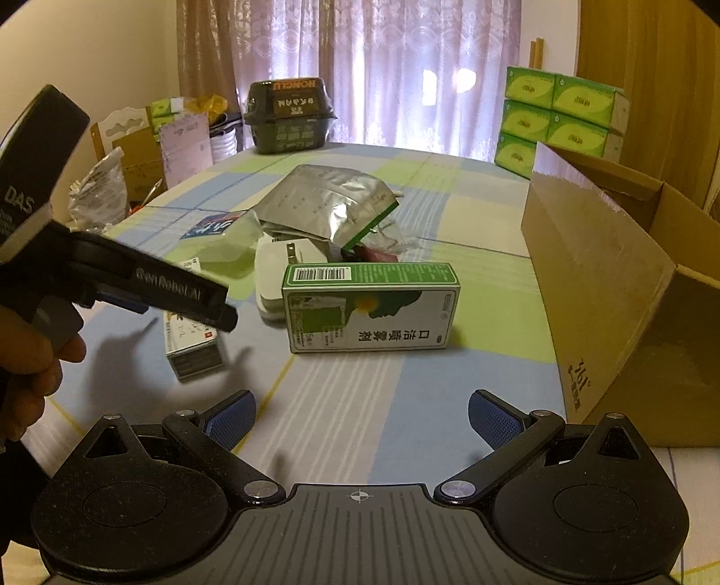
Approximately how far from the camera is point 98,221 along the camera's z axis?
3.019 feet

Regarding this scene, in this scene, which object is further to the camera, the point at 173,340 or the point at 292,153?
the point at 292,153

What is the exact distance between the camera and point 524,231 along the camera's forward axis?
15.73 inches

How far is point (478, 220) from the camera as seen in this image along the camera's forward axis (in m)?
0.44

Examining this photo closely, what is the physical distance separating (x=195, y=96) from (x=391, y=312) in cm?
208.4

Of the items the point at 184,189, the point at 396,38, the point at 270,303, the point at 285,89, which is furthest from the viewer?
the point at 396,38

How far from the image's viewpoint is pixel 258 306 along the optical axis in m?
0.26

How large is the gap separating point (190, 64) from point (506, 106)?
185.1 cm

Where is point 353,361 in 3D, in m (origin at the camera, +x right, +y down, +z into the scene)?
(-0.004, 0.035, 0.236)

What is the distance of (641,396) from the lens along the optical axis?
0.14m

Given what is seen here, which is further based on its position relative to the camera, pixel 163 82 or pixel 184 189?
pixel 163 82

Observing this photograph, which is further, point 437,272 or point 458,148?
point 458,148

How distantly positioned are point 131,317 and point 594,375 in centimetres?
37.2

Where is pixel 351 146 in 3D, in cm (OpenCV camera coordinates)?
(-1.7, -40.5, 75.5)

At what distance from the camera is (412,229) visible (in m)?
0.41

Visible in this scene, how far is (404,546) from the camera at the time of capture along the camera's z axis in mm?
44

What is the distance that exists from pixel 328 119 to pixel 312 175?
0.51 m

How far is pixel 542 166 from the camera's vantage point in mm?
325

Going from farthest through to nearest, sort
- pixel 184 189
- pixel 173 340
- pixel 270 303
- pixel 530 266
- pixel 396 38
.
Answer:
pixel 396 38 → pixel 184 189 → pixel 530 266 → pixel 270 303 → pixel 173 340

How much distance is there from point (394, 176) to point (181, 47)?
73.99 inches

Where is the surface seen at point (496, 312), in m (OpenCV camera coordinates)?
(0.123, 0.000, 0.283)

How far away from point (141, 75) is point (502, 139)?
6.562 ft

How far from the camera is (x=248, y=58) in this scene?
1.34 m
